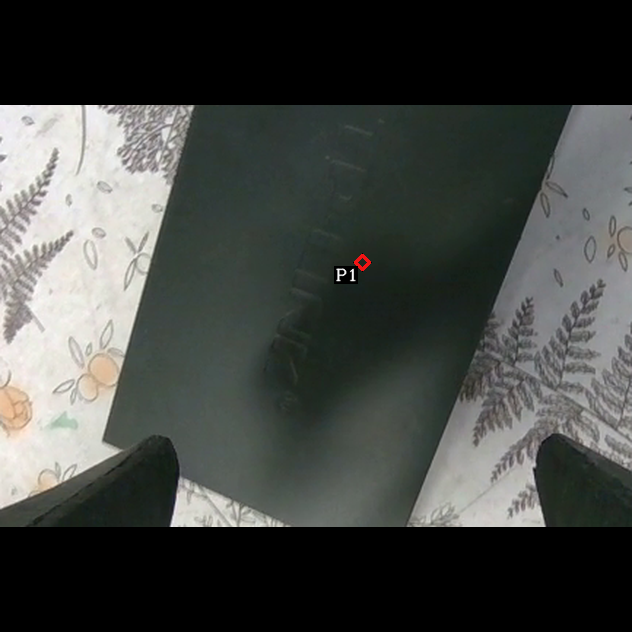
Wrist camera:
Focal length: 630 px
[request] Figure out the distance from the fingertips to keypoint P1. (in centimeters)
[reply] Roughly 5.4 cm
